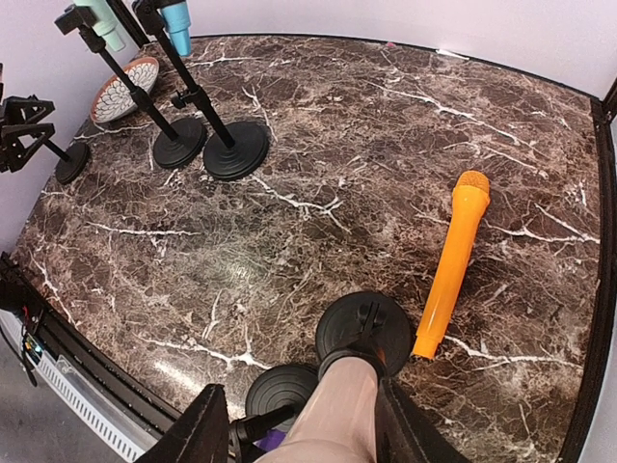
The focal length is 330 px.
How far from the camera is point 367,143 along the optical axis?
46.9cm

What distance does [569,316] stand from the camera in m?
0.308

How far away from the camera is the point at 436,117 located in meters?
0.460

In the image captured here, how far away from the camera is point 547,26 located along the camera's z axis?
0.370 metres

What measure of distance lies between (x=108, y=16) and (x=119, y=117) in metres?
0.377

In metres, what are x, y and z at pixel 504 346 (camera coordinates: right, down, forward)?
(0.240, 0.134, 0.321)

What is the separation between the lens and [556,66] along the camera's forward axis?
424mm

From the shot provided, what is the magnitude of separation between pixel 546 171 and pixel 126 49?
1068 millimetres

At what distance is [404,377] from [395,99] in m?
0.409

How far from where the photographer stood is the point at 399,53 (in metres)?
0.531

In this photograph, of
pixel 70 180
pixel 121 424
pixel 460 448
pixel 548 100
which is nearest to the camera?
pixel 460 448

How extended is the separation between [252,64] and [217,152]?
24.0 centimetres

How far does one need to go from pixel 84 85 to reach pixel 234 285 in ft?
2.449

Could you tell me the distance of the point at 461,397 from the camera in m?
0.313

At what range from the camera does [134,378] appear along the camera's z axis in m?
0.412

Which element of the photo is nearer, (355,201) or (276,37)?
(355,201)

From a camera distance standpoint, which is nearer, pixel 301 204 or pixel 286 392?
pixel 286 392

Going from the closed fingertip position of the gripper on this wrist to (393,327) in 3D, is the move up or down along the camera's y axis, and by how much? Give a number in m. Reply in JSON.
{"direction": "down", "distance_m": 0.054}

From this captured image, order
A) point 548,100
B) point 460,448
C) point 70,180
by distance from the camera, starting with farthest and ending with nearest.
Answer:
point 70,180
point 548,100
point 460,448

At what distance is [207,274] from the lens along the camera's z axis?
0.448 meters

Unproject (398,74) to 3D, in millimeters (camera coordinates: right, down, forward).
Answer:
(171, -272, 511)

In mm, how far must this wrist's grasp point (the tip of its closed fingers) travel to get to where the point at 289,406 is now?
274

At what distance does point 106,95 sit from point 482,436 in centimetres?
98.6

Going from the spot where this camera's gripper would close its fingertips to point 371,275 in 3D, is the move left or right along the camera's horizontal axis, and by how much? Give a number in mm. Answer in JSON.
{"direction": "right", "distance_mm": 87}

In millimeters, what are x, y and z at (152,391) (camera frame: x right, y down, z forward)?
(-207, 223, 398)

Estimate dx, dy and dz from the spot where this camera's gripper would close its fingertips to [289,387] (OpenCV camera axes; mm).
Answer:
(-12, 124, 254)

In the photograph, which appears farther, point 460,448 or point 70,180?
point 70,180
